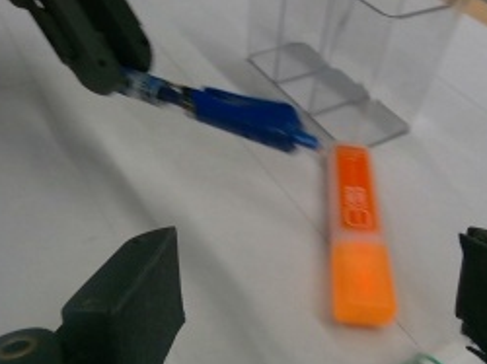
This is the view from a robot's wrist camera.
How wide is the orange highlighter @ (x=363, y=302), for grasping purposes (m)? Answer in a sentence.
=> A gripper closing on the orange highlighter @ (x=363, y=302) needs an opening of about 0.025 metres.
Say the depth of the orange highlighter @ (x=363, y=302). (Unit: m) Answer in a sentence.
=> The orange highlighter @ (x=363, y=302) sits 0.178 metres from the camera.
